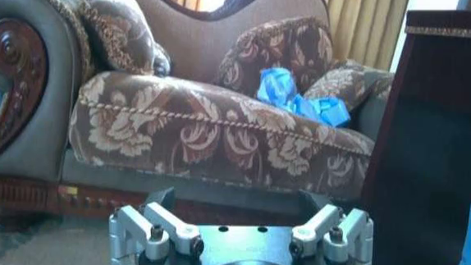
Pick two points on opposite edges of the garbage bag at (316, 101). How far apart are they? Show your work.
Real span: about 44.6 cm
Endpoints: (260, 80), (348, 114)
Span in pixels = sqrt((348 - 260)^2 + (114 - 80)^2) = 94 px
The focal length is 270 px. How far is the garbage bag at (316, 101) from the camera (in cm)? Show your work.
Depth = focal length * real span / span in pixels = 270 * 44.6 / 94 = 128.1 cm
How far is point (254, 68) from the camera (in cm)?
156.2
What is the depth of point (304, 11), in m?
1.973
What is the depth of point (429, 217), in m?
0.620
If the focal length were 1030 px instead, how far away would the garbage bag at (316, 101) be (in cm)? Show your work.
Depth = focal length * real span / span in pixels = 1030 * 44.6 / 94 = 488.7 cm
